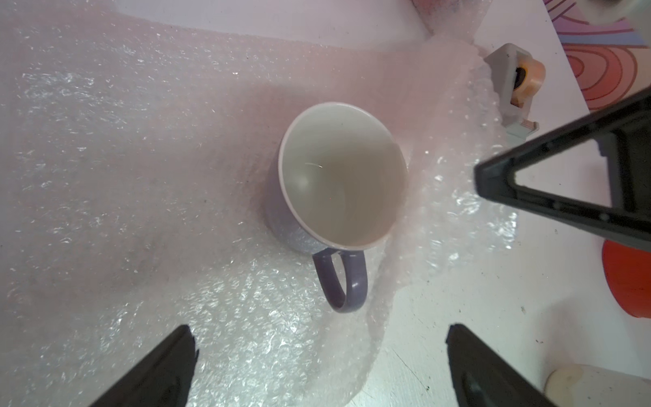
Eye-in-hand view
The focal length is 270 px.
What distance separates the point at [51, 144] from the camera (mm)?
Approximately 177 mm.

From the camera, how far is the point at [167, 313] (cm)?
Approximately 18.5 cm.

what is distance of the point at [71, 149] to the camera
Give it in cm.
Approximately 18.1 cm.

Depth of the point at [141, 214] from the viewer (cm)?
Approximately 19.0 cm.

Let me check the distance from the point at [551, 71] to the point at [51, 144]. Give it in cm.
Approximately 65.2 cm.

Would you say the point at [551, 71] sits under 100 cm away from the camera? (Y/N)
Y.

